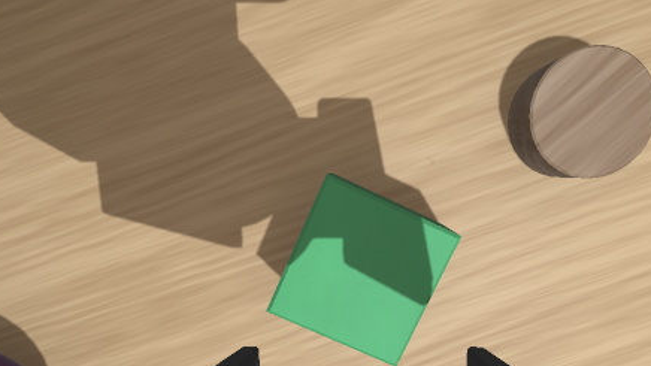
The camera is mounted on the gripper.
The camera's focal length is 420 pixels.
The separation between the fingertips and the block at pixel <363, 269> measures 1.6 in.
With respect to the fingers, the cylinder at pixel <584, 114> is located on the right.
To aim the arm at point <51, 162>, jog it 5.6 in left and 2.3 in up.
